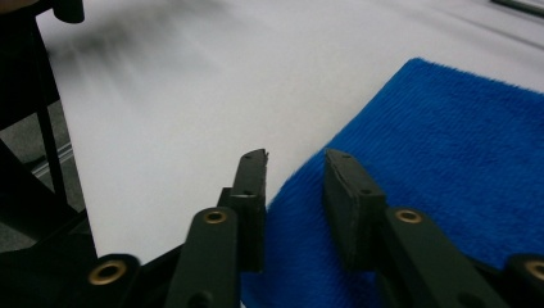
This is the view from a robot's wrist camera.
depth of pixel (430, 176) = 119 mm
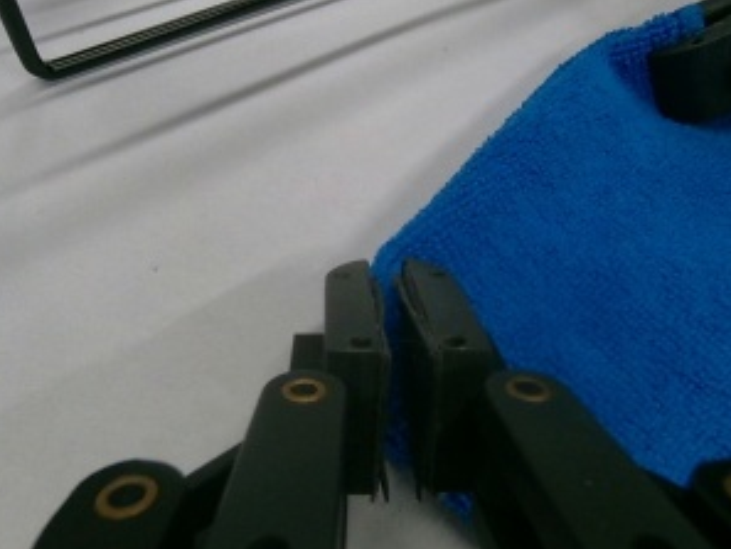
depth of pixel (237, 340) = 108 mm
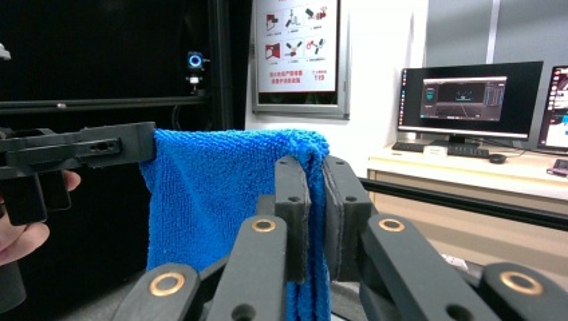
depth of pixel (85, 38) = 1128 mm
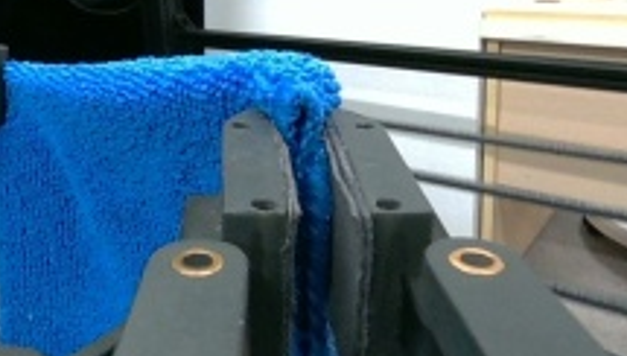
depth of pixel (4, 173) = 179 mm
